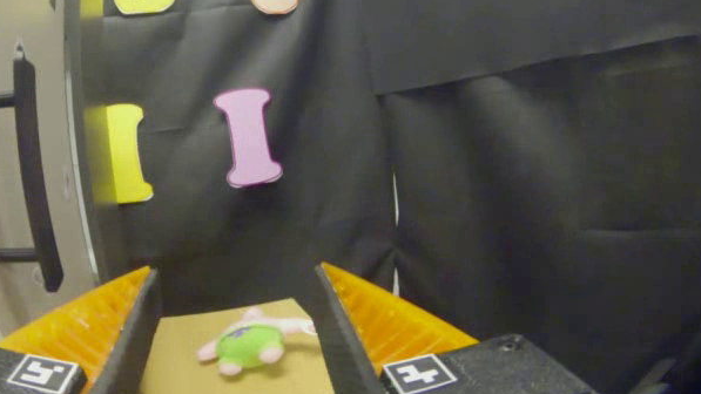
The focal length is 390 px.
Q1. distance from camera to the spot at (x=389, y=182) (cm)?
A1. Looks like 119.4 cm.

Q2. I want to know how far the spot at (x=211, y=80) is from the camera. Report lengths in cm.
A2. Maybe 92.7 cm.

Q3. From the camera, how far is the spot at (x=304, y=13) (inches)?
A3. Looks like 39.4 in.

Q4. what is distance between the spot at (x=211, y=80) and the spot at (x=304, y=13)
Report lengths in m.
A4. approx 0.375 m

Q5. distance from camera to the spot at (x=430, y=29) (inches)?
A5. The depth is 35.3 in.

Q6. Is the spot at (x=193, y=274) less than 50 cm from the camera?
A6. No.

